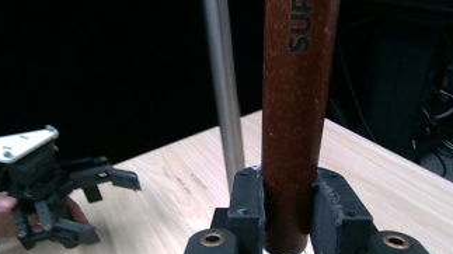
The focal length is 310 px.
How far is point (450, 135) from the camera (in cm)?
149.2
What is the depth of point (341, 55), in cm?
129.5
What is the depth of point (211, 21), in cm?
19.1
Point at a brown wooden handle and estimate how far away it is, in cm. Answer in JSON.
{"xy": [300, 20], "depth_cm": 7.0}
